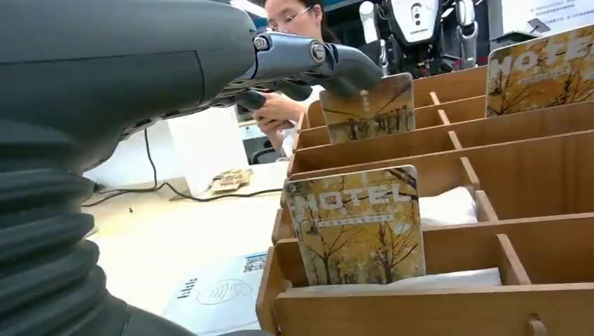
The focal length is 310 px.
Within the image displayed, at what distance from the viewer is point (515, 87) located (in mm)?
190

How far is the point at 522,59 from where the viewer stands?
179mm

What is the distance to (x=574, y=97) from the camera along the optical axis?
0.195 metres

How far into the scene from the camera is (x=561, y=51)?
17.6 centimetres

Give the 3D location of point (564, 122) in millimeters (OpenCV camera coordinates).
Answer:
(174, -31, 195)

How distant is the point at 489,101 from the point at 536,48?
3.7 cm

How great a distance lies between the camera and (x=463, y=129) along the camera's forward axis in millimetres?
205

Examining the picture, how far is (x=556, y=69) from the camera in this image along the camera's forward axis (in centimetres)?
18.3

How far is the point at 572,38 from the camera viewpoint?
0.561 ft

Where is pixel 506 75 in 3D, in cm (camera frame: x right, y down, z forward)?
(12.9, -5.8, 18.5)

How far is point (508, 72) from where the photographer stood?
0.184 meters

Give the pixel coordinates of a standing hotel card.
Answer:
(369, 108)
